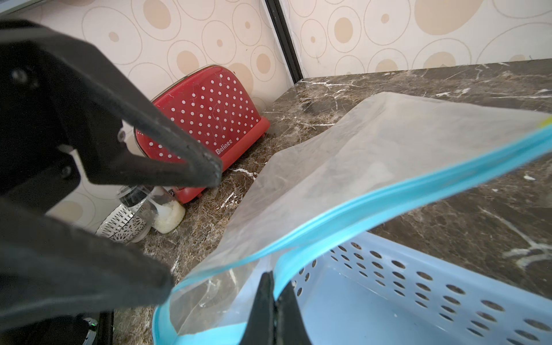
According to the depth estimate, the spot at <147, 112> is 3 inches from the camera.
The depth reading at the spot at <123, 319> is 12 inches.
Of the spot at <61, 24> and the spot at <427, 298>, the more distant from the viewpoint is the spot at <61, 24>.
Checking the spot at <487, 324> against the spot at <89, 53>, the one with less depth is the spot at <89, 53>.
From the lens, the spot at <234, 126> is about 17 inches away.
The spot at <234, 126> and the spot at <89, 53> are 14 inches apart.
